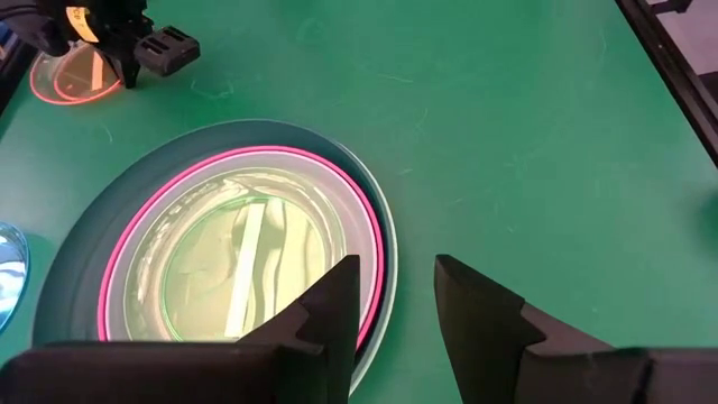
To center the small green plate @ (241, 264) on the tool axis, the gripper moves 0.099 m left and 0.076 m down.
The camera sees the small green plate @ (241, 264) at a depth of 0.267 m.
